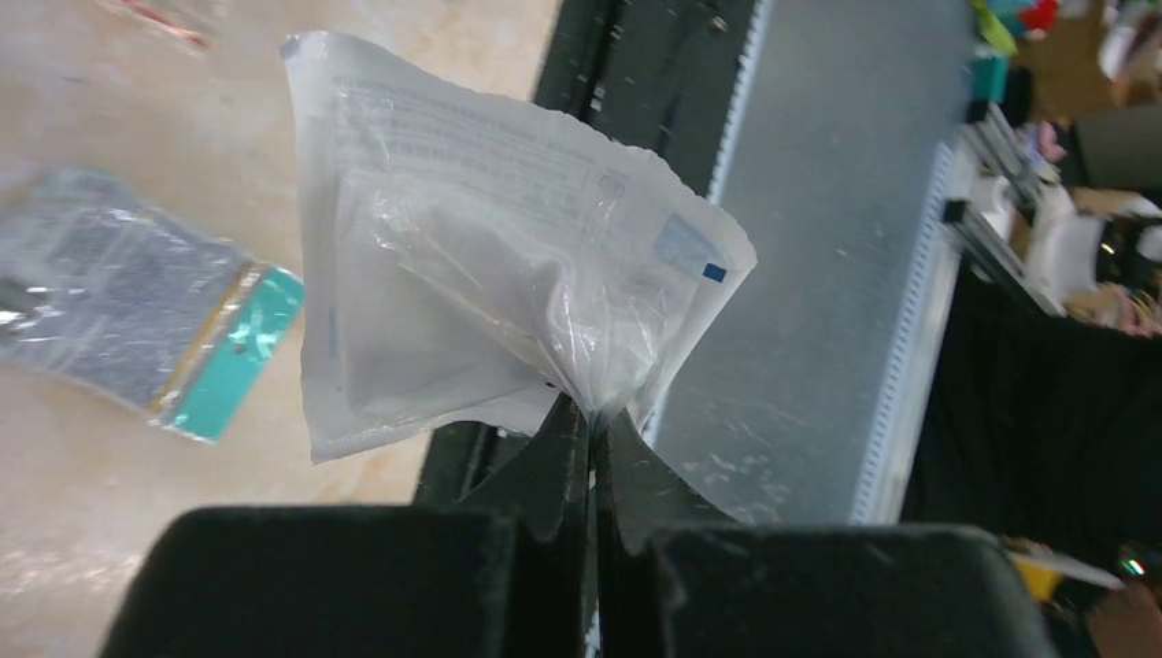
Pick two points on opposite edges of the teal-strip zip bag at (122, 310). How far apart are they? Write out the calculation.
Real span: about 6.9 cm
Edges: (84, 384), (172, 218)
Span in the image = sqrt((172 - 84)^2 + (384 - 218)^2) = 188 px
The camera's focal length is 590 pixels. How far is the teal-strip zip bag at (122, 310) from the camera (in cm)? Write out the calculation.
Depth = focal length * real span / span in the image = 590 * 6.9 / 188 = 21.7 cm
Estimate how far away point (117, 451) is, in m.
0.231
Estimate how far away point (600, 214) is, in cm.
11.7
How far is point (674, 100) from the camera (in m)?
0.396
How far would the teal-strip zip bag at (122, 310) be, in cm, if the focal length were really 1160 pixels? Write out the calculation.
Depth = focal length * real span / span in the image = 1160 * 6.9 / 188 = 42.6 cm
